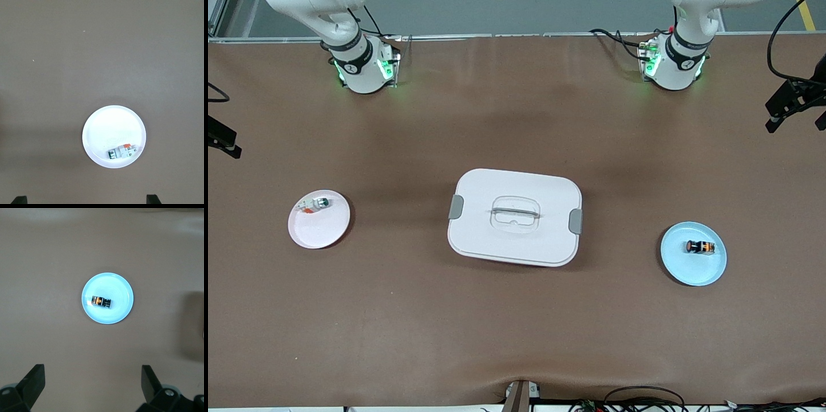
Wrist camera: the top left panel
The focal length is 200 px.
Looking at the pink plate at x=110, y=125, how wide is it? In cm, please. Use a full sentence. The pink plate at x=110, y=125 is roughly 18.7cm across.
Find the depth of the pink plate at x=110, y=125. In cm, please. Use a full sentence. The distance between the lens and the pink plate at x=110, y=125 is 59.4cm.
